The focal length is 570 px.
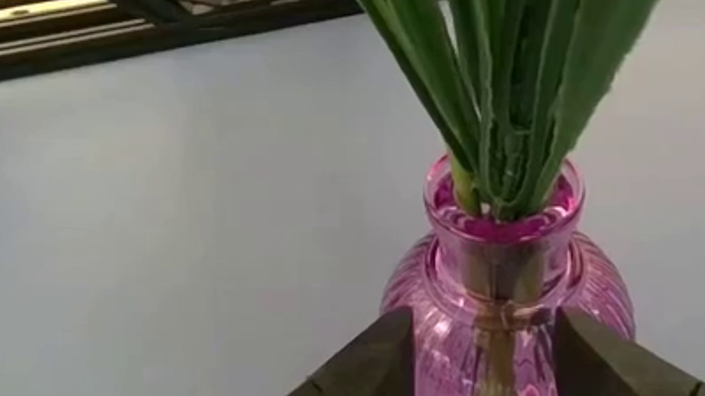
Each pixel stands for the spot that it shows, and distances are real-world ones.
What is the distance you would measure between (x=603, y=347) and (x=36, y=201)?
1.137ft

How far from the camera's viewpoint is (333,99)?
1.226ft

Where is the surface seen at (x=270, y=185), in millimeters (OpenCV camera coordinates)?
(-43, -6, 322)

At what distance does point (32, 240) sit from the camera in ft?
1.063

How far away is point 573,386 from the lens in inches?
3.36

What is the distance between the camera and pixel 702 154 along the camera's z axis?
27.8 centimetres

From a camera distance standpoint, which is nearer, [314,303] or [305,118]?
[314,303]

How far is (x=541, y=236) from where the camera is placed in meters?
0.094

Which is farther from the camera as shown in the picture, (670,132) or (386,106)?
(386,106)

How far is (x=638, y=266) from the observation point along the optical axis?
0.771 ft

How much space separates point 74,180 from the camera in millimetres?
358

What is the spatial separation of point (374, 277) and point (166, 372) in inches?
3.77

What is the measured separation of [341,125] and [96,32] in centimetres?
23.4

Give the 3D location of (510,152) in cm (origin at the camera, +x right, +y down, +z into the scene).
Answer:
(2.4, -0.7, 8.5)

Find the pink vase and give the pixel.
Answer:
(499, 365)

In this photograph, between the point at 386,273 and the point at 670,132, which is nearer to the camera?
the point at 386,273

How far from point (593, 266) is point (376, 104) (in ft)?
0.849

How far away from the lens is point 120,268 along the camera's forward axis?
0.296 m
